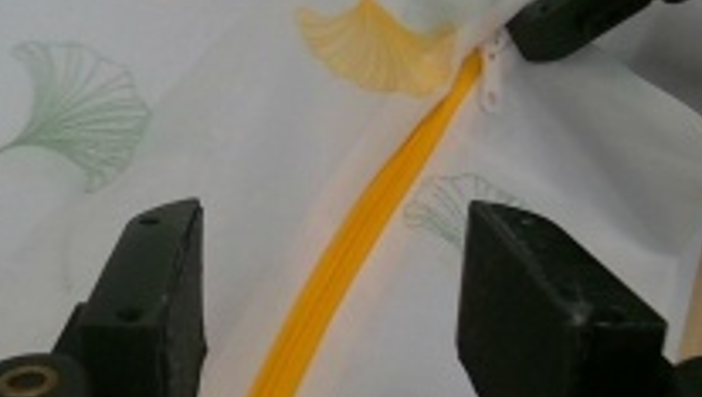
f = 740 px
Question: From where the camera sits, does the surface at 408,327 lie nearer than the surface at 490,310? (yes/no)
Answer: no

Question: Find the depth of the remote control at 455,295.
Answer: not found

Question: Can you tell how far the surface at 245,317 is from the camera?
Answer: roughly 175mm

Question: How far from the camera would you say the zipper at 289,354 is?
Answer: roughly 175mm

